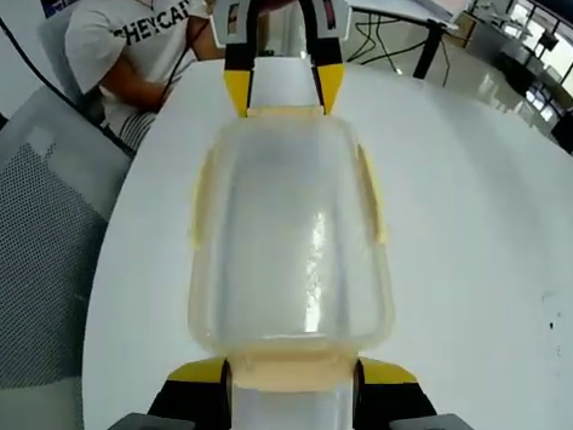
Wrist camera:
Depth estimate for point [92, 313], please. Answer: 7.6 in
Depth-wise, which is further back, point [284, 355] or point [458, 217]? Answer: Point [458, 217]
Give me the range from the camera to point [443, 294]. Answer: 8.5 in
